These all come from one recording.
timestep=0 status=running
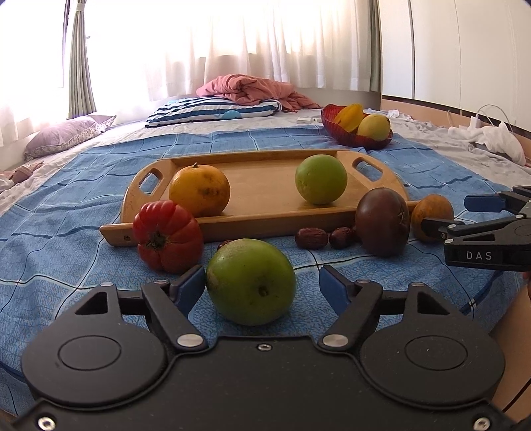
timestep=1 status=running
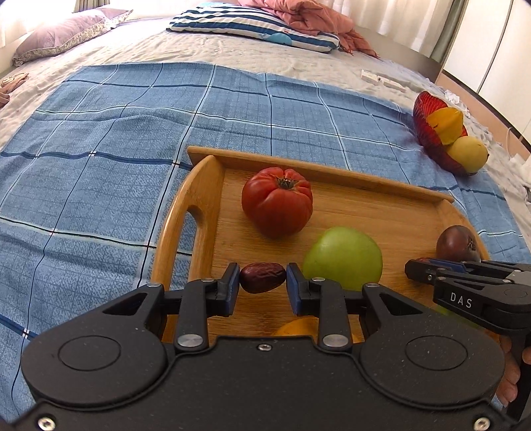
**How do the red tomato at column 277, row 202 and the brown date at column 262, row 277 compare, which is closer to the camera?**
the brown date

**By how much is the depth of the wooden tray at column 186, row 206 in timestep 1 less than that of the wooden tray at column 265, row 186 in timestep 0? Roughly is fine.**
6 inches

